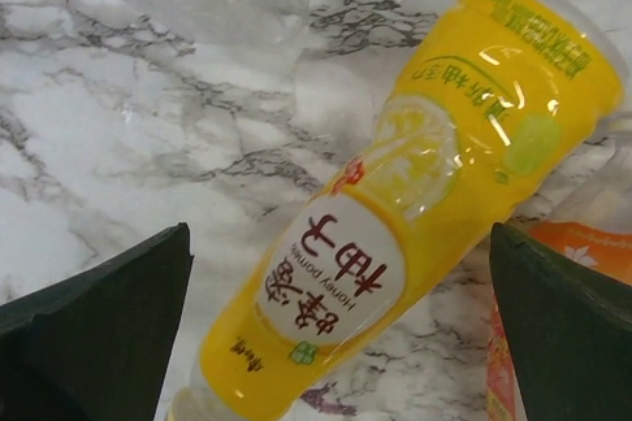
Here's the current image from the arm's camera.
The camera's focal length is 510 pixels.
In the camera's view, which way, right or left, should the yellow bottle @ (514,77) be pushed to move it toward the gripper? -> Left
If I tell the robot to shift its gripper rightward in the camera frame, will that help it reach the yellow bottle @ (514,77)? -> Yes
